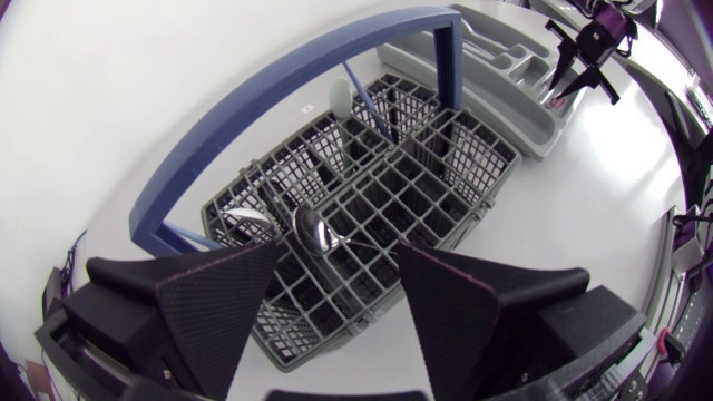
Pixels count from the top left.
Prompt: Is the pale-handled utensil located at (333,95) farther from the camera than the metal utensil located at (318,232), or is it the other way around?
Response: The pale-handled utensil

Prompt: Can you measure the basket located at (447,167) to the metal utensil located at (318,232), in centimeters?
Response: 9.5 centimeters

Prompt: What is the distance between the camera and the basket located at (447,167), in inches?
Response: 6.4 inches

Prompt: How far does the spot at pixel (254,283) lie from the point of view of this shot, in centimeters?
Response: 8.5 centimeters

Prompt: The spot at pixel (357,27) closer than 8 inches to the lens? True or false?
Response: True

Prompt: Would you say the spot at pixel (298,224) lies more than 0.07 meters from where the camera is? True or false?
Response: True

